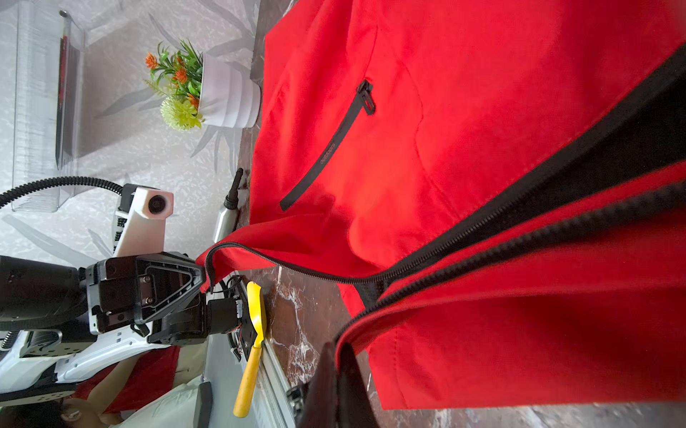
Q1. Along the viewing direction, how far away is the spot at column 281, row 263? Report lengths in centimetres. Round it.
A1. 19 cm

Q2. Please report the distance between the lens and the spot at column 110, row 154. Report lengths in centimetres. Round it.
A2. 58 cm

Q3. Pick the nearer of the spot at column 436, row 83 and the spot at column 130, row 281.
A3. The spot at column 436, row 83

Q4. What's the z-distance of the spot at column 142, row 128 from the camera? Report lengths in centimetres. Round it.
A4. 60 cm

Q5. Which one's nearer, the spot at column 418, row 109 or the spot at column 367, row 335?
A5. The spot at column 367, row 335

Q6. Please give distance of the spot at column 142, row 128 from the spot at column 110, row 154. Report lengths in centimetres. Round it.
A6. 9 cm

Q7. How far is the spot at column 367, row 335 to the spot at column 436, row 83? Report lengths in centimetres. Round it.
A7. 13 cm

